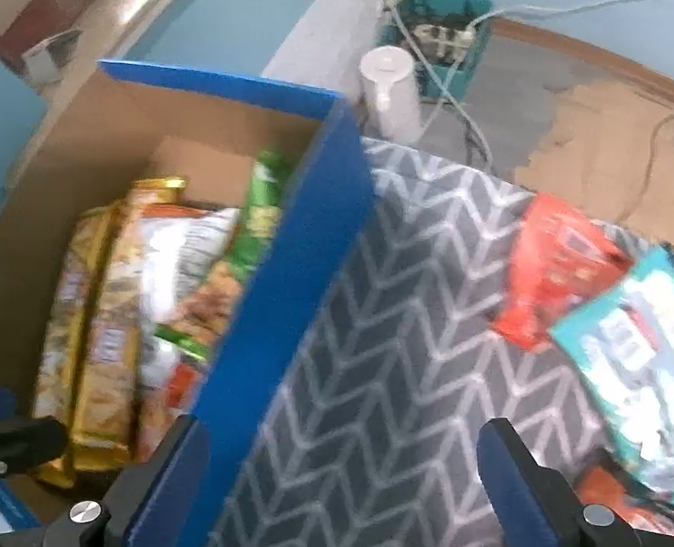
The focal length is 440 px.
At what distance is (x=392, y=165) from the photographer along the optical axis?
0.320m

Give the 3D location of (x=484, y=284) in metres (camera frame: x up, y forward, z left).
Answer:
(-0.006, 0.278, -0.095)

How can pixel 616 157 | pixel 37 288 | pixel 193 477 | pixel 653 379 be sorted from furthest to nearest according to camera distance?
pixel 616 157
pixel 37 288
pixel 653 379
pixel 193 477

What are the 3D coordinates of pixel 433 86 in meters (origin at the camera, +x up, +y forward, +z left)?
(0.501, 1.089, -0.251)

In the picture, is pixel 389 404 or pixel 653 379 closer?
pixel 653 379

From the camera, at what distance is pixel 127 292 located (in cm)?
28.5

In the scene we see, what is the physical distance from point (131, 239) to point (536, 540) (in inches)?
12.31

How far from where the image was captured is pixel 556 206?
256 mm

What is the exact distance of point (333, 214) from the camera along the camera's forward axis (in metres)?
0.248

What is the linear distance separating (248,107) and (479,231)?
17.1 centimetres

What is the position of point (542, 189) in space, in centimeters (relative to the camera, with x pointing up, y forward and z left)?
(21.9, 102.1, -51.3)

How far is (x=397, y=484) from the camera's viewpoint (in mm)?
250

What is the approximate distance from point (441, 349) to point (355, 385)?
59 millimetres

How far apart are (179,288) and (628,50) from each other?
136.9 centimetres

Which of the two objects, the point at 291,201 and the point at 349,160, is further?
the point at 349,160

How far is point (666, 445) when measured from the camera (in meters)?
0.190

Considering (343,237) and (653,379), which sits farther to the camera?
(343,237)

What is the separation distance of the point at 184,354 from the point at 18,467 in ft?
0.445

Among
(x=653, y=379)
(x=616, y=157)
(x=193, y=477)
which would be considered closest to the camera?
(x=193, y=477)

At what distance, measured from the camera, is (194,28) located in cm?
55.8

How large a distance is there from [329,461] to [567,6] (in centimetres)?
131.3

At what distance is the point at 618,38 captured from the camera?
965 millimetres

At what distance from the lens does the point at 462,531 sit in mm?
230
